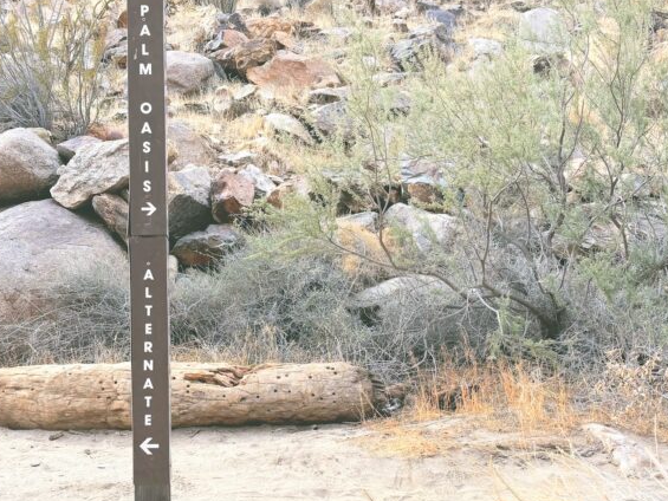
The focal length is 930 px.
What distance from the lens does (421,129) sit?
759 centimetres

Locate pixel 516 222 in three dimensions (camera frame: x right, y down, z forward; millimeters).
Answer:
(1533, -227, 8193)

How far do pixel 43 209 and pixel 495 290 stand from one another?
15.8 feet

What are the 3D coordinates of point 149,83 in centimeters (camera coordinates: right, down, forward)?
(-60, -54, 302)

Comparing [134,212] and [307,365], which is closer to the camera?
[134,212]

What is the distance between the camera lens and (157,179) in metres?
2.99

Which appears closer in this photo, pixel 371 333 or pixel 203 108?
pixel 371 333

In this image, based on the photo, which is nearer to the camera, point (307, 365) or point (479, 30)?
point (307, 365)

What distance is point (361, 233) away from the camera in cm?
864

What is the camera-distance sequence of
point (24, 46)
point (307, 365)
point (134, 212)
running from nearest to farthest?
point (134, 212)
point (307, 365)
point (24, 46)

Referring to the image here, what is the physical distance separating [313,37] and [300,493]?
37.1 feet

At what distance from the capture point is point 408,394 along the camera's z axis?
23.6ft

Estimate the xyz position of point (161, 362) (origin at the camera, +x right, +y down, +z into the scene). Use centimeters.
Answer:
(-55, 36, 294)

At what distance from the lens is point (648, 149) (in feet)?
24.3

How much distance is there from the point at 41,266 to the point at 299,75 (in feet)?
20.0

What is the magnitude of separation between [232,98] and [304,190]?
5387 millimetres

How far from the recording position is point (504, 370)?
22.7ft

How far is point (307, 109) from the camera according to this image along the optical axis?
11.7 m

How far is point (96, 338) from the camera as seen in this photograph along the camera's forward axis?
8086 mm

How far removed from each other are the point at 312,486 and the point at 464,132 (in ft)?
9.94

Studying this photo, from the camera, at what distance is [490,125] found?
721 cm

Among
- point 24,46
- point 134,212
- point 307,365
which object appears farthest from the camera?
point 24,46

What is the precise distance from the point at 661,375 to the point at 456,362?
60.9 inches
